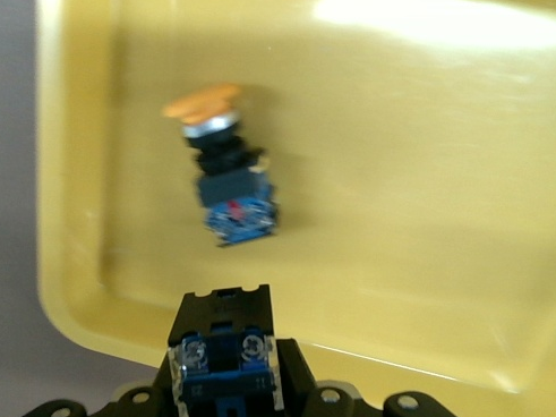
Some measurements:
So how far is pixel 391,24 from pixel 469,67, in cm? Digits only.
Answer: 4.4
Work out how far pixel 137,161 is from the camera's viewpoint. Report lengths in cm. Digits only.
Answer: 25.4
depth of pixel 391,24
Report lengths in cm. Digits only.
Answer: 21.2
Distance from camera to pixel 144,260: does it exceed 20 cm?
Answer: yes
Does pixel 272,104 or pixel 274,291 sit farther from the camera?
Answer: pixel 274,291
